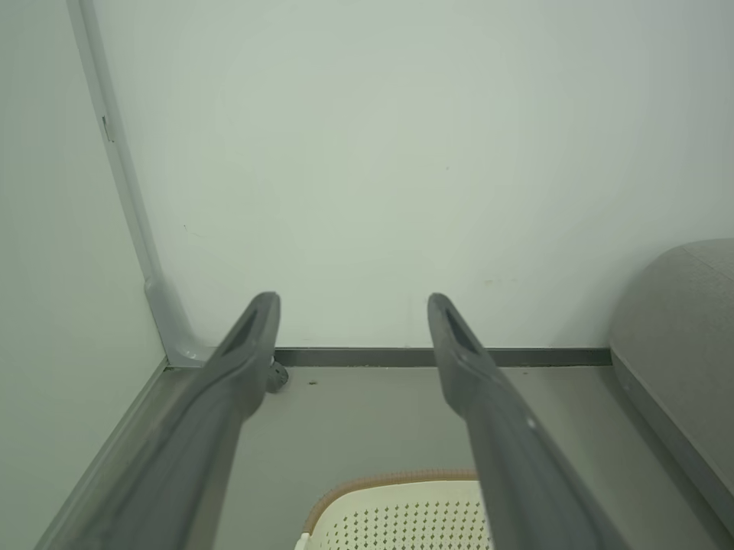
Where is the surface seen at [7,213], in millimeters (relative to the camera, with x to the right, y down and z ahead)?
(-408, -71, 392)

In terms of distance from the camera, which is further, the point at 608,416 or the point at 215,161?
the point at 608,416

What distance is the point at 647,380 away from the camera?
627 mm

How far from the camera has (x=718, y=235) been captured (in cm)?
69.4

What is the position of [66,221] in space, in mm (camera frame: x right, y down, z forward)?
(-407, -74, 481)

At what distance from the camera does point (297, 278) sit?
725mm

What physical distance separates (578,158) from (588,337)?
1.302 feet

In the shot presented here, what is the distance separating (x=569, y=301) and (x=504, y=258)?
17.9cm

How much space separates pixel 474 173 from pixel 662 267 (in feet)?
1.185

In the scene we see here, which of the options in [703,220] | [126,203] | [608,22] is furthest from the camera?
[703,220]

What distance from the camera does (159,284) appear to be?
684 millimetres

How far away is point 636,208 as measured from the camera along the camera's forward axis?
0.668 m

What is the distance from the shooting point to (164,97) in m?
0.564

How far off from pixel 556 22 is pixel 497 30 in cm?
8.3

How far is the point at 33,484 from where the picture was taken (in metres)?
0.412

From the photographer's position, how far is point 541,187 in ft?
2.130

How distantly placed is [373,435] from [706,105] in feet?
2.516

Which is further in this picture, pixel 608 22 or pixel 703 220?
pixel 703 220

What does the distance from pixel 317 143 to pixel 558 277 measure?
0.517 metres

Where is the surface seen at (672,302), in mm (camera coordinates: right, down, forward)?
(489, 45, 600)

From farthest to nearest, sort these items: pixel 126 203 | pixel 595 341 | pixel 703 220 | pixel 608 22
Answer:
1. pixel 595 341
2. pixel 703 220
3. pixel 126 203
4. pixel 608 22

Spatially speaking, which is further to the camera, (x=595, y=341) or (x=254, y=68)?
(x=595, y=341)

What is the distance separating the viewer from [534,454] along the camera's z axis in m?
0.072
